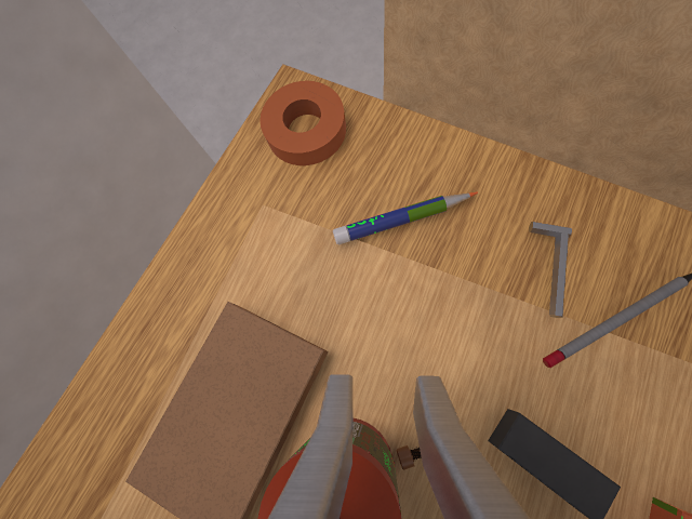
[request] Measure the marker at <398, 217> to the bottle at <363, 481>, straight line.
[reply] 0.175 m
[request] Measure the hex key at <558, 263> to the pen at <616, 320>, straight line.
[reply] 0.050 m
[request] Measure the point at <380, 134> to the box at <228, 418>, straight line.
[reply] 0.243 m
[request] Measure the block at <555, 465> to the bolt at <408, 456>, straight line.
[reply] 0.083 m
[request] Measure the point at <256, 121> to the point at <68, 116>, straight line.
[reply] 0.331 m
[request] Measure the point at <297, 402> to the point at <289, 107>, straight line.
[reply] 0.230 m
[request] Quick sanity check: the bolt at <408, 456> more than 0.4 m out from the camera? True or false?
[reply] false
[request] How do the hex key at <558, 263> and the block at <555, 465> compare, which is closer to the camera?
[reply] the block
